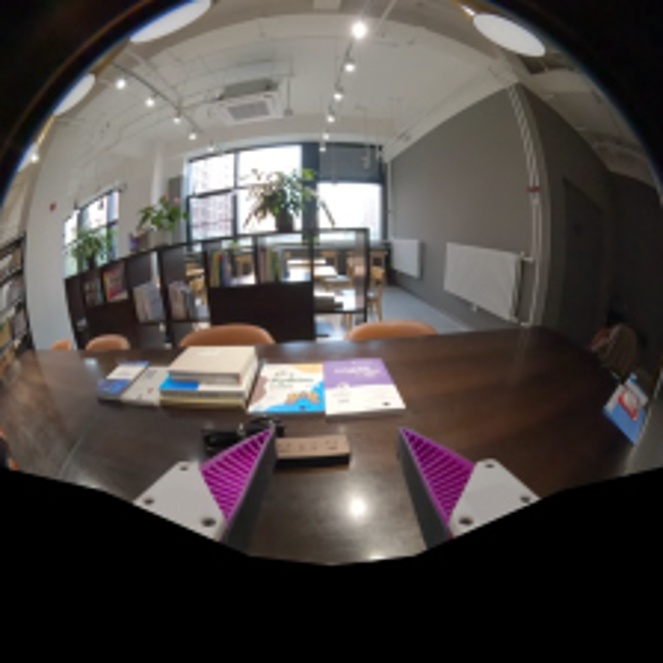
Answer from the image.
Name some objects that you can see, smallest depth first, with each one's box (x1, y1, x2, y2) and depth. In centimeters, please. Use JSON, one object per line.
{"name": "brown power strip", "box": [275, 435, 349, 465], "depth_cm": 46.3}
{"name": "thick white book", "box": [121, 367, 169, 405], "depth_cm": 64.5}
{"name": "thick white book", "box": [169, 346, 258, 385], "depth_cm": 64.8}
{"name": "colorful paperback book", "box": [249, 364, 326, 414], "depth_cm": 69.1}
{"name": "colorful paperback book", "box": [323, 358, 405, 417], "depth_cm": 69.3}
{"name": "orange chair", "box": [181, 323, 275, 346], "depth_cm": 106.2}
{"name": "orange chair", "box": [346, 320, 438, 340], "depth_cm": 111.3}
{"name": "green potted plant", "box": [246, 169, 334, 234], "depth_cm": 162.7}
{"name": "green potted plant", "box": [136, 195, 189, 249], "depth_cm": 172.5}
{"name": "black bookshelf", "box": [65, 228, 370, 349], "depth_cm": 179.8}
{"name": "white radiator", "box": [444, 243, 524, 323], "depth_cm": 261.7}
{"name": "white radiator", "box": [391, 237, 420, 278], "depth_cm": 522.0}

